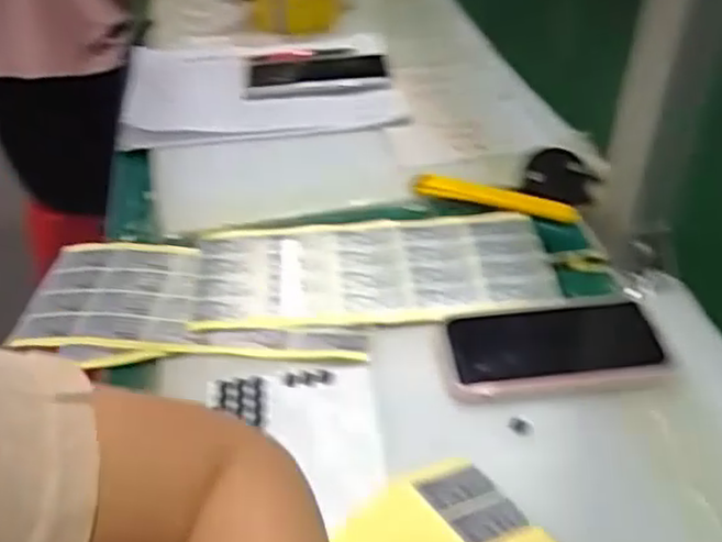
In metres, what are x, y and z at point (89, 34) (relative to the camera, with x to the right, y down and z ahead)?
(-0.398, -0.347, 1.128)

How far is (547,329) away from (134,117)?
0.470 meters

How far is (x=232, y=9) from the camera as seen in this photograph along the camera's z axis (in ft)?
3.646

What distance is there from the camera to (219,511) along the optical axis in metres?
0.302

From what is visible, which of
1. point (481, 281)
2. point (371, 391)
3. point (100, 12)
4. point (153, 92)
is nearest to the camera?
point (371, 391)

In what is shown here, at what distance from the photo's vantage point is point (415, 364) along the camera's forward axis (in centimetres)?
53.4

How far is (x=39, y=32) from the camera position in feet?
3.701

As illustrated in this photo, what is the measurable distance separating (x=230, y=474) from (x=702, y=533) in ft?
0.907

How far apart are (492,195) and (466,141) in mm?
101

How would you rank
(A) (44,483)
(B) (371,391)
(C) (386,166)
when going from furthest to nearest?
(C) (386,166), (B) (371,391), (A) (44,483)

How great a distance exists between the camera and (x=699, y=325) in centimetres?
55.1

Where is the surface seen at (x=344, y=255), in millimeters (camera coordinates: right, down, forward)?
(-14, -13, 639)

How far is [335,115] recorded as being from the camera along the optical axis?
81.1 cm

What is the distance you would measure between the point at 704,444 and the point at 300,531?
0.887 feet

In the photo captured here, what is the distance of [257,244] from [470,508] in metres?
0.300

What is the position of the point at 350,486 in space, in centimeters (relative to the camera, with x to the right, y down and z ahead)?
(-0.6, 12.4, 44.7)

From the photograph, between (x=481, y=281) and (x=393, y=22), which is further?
(x=393, y=22)

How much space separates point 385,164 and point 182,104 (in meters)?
0.240

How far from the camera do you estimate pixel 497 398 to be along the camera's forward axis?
0.514m

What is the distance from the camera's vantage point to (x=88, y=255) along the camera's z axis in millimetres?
643

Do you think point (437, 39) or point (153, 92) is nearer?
point (153, 92)

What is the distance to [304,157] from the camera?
75.2 cm

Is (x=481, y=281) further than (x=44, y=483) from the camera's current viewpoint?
Yes
